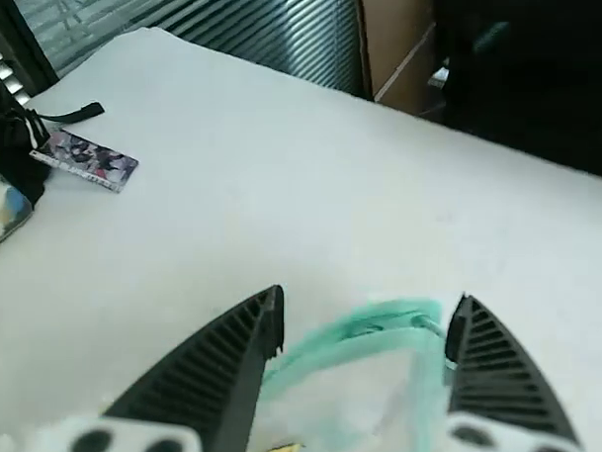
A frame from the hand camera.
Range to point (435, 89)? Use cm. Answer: 75.1 centimeters.
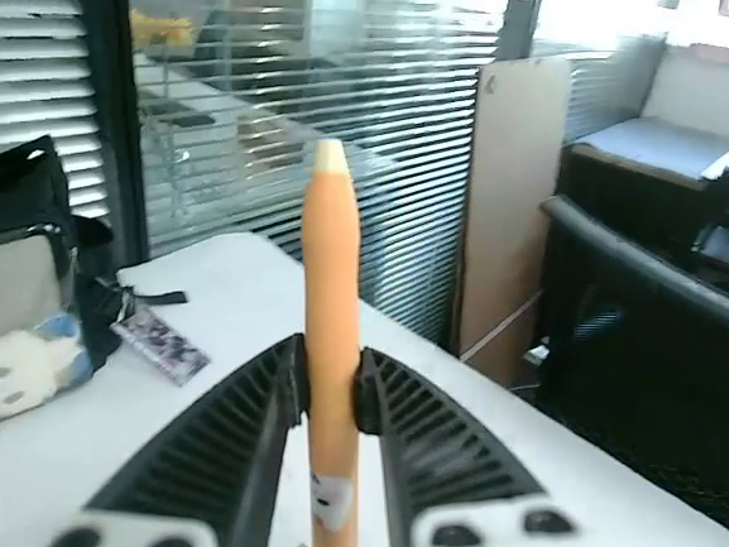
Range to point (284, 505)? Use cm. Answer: 48.5 centimeters.
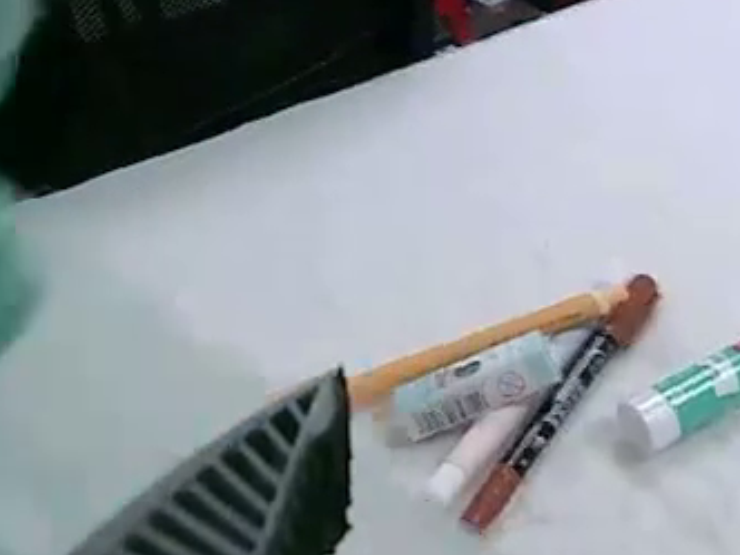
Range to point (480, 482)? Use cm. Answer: 35.2 centimeters.
